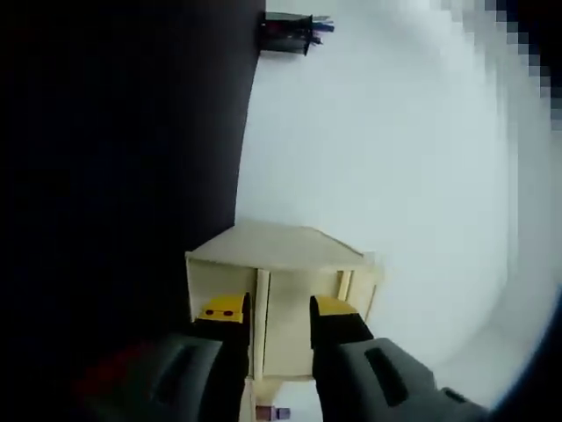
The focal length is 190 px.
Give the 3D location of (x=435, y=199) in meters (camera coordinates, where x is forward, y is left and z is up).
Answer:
(0.290, -0.311, 0.026)

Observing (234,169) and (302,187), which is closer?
(234,169)

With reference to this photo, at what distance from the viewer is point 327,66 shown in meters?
0.258

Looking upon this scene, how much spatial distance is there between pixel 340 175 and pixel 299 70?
0.199 m

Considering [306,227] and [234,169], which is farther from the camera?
[306,227]

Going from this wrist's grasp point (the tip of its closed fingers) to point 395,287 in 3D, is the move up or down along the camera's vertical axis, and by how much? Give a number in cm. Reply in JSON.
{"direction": "down", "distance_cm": 9.5}

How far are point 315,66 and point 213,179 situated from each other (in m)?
0.279

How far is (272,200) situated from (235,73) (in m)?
0.176

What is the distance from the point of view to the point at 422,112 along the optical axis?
0.279 m

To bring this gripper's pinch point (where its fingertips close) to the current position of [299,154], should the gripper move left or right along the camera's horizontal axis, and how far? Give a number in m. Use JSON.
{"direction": "right", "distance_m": 0.026}

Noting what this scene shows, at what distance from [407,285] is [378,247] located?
128 millimetres

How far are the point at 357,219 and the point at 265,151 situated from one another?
174 mm

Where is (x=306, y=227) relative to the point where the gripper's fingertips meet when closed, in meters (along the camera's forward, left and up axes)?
(0.145, -0.036, 0.028)

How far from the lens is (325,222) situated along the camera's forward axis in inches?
10.73

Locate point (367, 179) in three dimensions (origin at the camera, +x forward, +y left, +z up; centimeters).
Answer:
(27.5, -13.3, 5.1)

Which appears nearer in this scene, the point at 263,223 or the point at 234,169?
the point at 234,169

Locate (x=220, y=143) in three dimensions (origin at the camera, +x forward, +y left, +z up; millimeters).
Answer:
(163, 61, 65)

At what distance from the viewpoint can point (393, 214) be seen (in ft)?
0.925

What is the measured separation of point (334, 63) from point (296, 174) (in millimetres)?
236

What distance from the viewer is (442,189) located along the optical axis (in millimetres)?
292

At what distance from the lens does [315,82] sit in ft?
0.849

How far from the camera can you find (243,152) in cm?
25.9

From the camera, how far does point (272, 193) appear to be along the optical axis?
0.265 meters

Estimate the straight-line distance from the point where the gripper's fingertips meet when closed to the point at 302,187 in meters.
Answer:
0.169

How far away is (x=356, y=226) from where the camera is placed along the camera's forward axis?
277 mm
